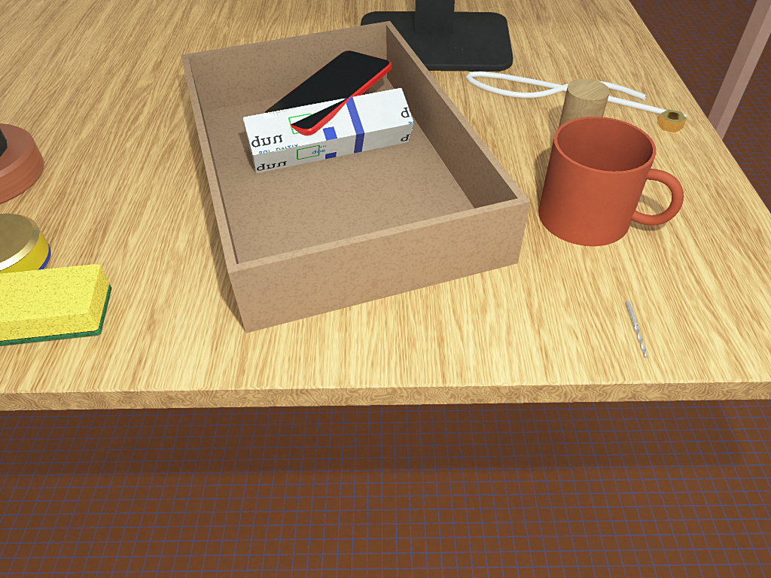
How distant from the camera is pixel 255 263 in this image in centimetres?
48.2

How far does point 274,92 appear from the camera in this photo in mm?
784

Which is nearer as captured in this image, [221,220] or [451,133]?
[221,220]

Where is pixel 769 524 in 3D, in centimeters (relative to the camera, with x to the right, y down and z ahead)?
(80.3, 49.4, 128.0)

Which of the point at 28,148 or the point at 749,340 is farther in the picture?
the point at 28,148

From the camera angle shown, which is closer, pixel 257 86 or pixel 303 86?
pixel 303 86

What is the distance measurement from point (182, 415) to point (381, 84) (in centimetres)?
101.4

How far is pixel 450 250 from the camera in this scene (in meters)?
0.54

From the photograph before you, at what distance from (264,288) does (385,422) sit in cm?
101.8

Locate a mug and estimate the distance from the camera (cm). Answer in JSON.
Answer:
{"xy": [600, 194], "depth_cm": 55.0}

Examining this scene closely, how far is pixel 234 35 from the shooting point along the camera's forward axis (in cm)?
92.0

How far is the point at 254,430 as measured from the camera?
1.45 metres

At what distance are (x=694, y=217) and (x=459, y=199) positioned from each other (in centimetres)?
23.8

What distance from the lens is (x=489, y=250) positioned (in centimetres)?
55.5

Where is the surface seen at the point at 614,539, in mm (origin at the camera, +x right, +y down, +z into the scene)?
(473, 518, 1266)

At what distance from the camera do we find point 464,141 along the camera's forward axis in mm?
614

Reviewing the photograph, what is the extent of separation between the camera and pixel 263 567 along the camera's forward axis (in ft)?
4.07

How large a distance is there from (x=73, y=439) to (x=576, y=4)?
140.1 cm
